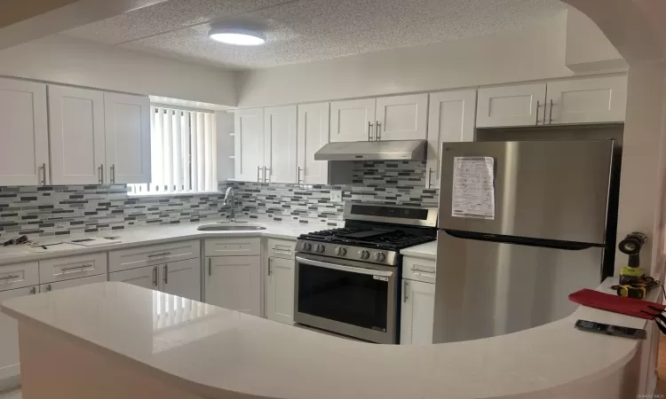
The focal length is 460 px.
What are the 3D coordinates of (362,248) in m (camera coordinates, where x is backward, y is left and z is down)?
(-3.26, -0.21, 0.35)

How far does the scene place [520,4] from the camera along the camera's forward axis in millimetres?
2494

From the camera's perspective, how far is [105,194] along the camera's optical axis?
3861mm

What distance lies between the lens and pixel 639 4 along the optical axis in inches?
62.7

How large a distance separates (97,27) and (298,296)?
7.85ft

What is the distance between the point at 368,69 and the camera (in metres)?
3.64

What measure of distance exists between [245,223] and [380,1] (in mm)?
2604

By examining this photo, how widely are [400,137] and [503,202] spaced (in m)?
1.14

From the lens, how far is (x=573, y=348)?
4.27ft

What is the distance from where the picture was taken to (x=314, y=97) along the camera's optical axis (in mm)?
3963

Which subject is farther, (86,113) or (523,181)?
(86,113)

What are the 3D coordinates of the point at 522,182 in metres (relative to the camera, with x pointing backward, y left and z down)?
(-2.51, -1.04, -0.09)

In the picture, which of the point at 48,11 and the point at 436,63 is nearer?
the point at 48,11

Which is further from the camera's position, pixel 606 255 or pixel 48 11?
pixel 606 255

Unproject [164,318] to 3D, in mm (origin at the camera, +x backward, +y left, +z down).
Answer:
(-1415, 519, 368)

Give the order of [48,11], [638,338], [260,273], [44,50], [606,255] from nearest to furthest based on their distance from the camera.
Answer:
[638,338] → [48,11] → [606,255] → [44,50] → [260,273]

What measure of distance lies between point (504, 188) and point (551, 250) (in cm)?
41

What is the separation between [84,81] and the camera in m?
3.39

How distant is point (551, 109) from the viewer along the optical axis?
286 centimetres

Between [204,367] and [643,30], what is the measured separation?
1951 mm

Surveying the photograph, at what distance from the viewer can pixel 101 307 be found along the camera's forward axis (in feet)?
5.09

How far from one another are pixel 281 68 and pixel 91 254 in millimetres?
2222

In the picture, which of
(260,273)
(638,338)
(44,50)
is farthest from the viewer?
(260,273)
